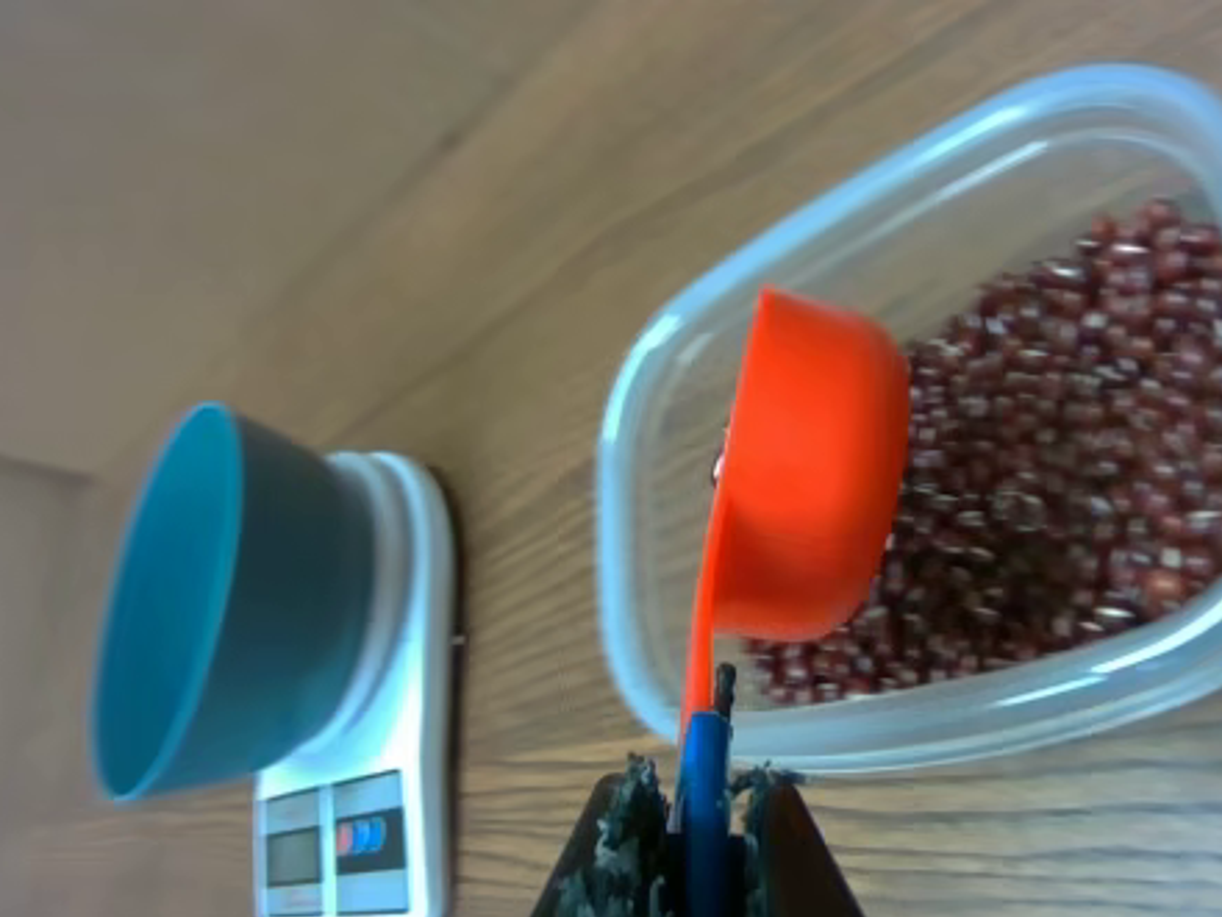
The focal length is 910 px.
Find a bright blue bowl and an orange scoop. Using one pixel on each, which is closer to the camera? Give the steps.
Bright blue bowl: at (245, 565), depth: about 32.8 cm
Orange scoop: at (820, 415), depth: about 14.2 cm
Comparison: 14.2 < 32.8
Closer: orange scoop
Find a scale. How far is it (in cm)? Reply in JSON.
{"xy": [351, 801], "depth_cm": 39.2}
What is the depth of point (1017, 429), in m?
0.20
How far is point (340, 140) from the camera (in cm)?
55.2
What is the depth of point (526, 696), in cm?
35.9
